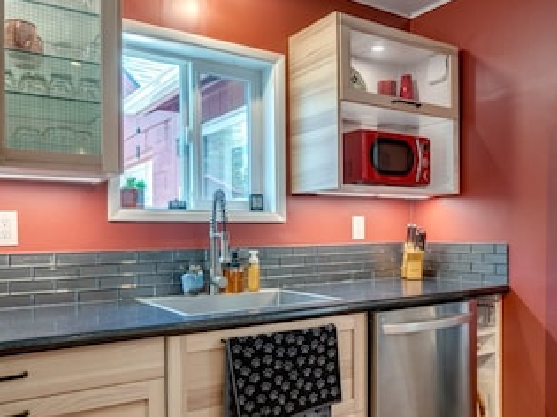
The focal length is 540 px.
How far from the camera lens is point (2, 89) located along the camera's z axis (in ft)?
6.28

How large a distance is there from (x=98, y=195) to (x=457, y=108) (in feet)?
5.95

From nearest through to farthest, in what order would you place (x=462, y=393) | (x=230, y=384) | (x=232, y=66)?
1. (x=230, y=384)
2. (x=462, y=393)
3. (x=232, y=66)

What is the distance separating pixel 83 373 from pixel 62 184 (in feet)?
3.00

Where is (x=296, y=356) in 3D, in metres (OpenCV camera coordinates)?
(0.07, 0.52, 1.89)

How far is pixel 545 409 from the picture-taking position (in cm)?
233

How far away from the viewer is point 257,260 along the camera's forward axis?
2.58 meters

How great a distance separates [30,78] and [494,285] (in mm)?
2114

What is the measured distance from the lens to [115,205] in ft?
7.71

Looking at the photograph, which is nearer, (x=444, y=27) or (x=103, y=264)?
(x=103, y=264)

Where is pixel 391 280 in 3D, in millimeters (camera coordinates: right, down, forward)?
(636, 402, 2946)

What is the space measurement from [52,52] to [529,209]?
209cm

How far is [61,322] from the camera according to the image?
178cm

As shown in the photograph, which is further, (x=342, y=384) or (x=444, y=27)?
(x=444, y=27)

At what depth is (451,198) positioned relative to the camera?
9.63 ft

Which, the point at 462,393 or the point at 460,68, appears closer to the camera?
the point at 462,393

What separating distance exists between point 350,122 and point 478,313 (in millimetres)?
1186

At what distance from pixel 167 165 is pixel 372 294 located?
1148 millimetres

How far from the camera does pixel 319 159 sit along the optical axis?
2596 millimetres

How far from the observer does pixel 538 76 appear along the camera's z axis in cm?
247

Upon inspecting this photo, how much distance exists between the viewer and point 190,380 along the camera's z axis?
1.74m

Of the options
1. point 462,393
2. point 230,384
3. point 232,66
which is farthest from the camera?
point 232,66

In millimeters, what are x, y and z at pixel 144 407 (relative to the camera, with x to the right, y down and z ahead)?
(-402, 609, 1676)
